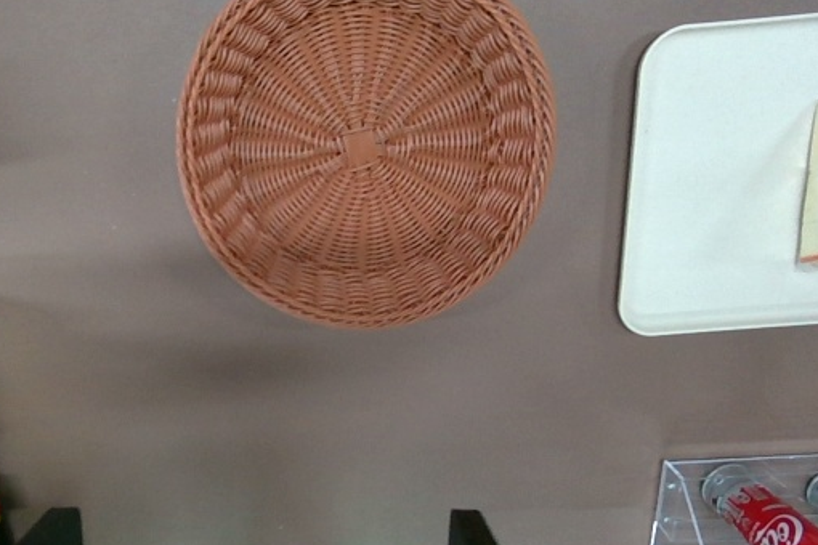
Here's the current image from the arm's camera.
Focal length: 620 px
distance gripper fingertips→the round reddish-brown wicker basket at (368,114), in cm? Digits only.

41.9

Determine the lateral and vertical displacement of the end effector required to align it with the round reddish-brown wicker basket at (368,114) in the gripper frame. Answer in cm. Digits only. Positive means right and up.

[5.6, 16.1]

